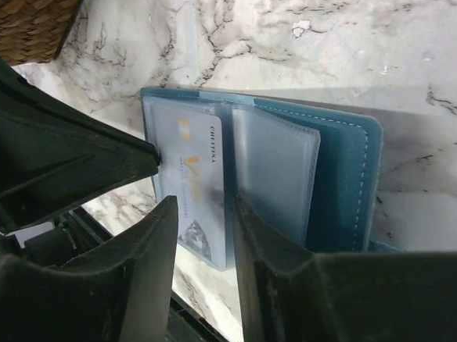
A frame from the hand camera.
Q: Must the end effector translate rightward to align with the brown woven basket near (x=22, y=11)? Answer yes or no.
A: No
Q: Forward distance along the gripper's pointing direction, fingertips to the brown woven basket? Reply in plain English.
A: Around 13 centimetres to go.
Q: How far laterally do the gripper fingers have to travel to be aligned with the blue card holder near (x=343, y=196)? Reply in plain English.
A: My estimate is 5 centimetres to the right.
